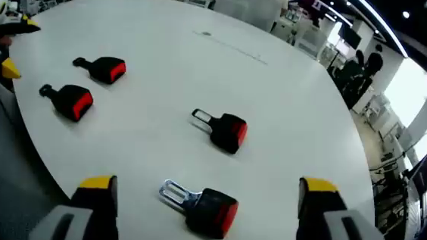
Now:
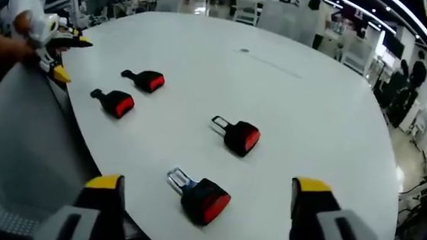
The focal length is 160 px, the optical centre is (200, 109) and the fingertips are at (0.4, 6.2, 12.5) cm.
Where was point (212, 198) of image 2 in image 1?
[224, 211]
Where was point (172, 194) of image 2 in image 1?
[171, 214]
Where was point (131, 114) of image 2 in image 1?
[91, 114]
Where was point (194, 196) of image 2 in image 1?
[202, 212]
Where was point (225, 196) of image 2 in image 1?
[234, 204]
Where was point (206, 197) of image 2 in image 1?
[217, 211]
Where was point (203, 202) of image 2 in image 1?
[216, 218]
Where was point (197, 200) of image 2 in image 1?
[206, 216]
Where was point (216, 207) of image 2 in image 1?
[228, 218]
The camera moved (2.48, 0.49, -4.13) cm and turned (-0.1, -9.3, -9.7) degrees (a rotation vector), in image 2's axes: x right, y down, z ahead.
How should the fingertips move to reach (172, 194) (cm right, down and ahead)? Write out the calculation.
In image 1: (171, 214)
Lens distortion: too large to triangulate
Depth ≈ 19.4 cm
Right of the camera ≈ -3.9 cm
Down from the camera ≈ 11.7 cm
From the fingertips = (right, down, depth) - fingertips = (-3.9, 11.7, 19.4) - (0.4, 6.2, 12.5) = (-4.3, 5.5, 6.9) cm
Is that point where the fingertips would close? no
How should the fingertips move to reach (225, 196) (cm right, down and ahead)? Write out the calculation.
In image 1: (234, 204)
Lens distortion: too large to triangulate
Depth ≈ 17.0 cm
Right of the camera ≈ 2.9 cm
Down from the camera ≈ 10.4 cm
From the fingertips = (right, down, depth) - fingertips = (2.9, 10.4, 17.0) - (0.4, 6.2, 12.5) = (2.5, 4.2, 4.5) cm
Is that point where the fingertips would close? no
